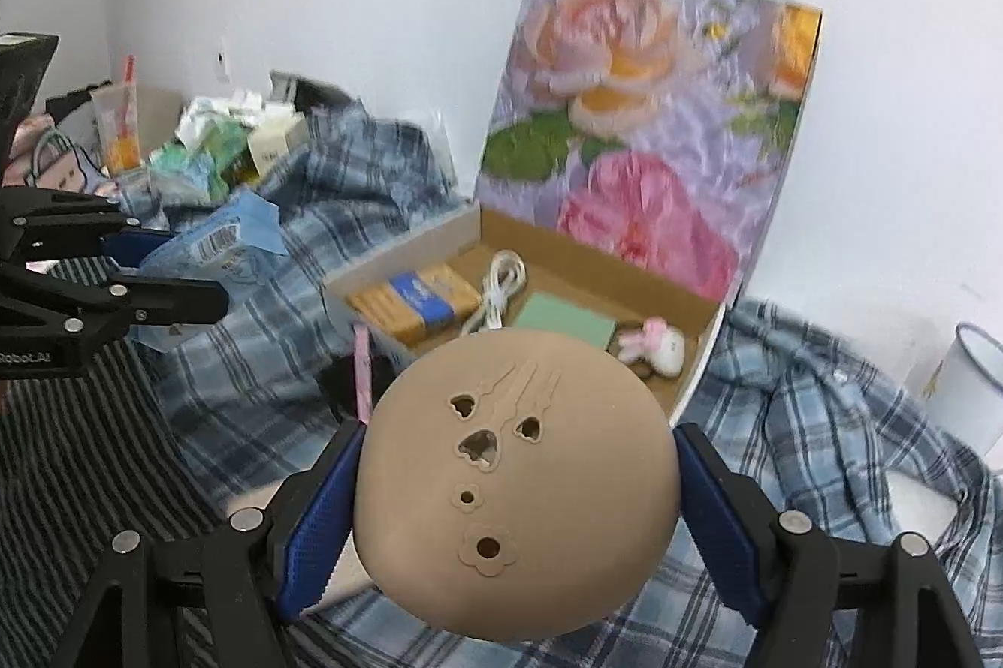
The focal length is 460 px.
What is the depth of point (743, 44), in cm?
31.4
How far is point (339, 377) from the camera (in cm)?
26.7
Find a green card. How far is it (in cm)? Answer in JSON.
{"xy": [567, 318], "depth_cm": 35.0}
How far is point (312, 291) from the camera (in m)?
0.370
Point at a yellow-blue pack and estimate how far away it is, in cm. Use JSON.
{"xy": [417, 299], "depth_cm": 33.4}
